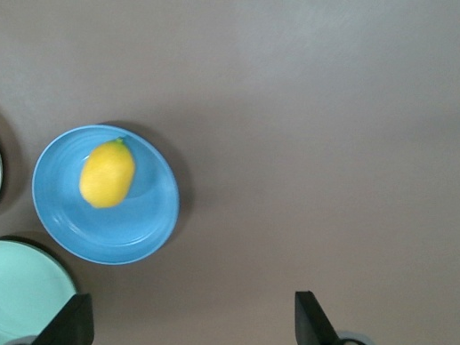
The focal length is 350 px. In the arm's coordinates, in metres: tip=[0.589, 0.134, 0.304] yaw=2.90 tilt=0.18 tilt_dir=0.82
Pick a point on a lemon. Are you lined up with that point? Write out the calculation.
Lemon: pixel (107, 174)
Where the gripper would land: (226, 154)
Error right in the image ≈ -0.141 m
Error up in the image ≈ -0.011 m
Image right, in the arm's axes = (cos(yaw), sin(yaw)) = (cos(2.90), sin(2.90)) = (-0.971, 0.239)
Image up, in the arm's axes = (-sin(yaw), cos(yaw)) = (-0.239, -0.971)
Move = error right × image right + error up × image up = -0.141 × (-0.971, 0.239) + (-0.011) × (-0.239, -0.971) = (0.140, -0.023) m
Goal = tip + move = (0.589, 0.134) + (0.140, -0.023) = (0.729, 0.111) m
Length of the move = √(0.140² + (-0.023)²) = 0.142 m
Lined up (within 0.02 m)? 0.142 ≥ 0.02, so no
